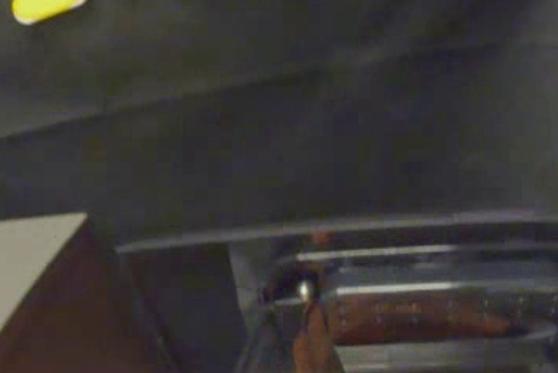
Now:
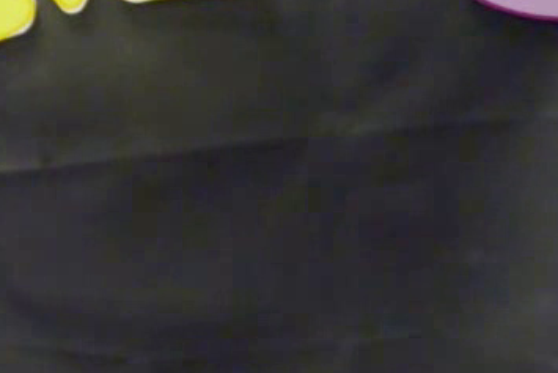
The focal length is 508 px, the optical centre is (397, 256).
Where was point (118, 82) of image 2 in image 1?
[167, 37]
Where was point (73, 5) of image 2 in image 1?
out of view
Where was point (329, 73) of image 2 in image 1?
[342, 17]
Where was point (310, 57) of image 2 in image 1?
[326, 6]
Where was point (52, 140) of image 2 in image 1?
[110, 89]
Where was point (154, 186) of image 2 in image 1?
[203, 118]
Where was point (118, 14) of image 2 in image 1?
out of view
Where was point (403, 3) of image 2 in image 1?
out of view
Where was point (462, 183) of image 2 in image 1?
[458, 98]
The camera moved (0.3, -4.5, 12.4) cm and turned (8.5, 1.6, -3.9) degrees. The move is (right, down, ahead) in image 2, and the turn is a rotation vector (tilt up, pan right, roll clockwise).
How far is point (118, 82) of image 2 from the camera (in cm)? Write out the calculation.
Match in image 1: (167, 37)
Lens distortion: too large to triangulate
Depth ≈ 41.8 cm
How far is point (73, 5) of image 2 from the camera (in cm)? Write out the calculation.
Match in image 1: out of view, so can't triangulate
Depth ≈ 35.3 cm
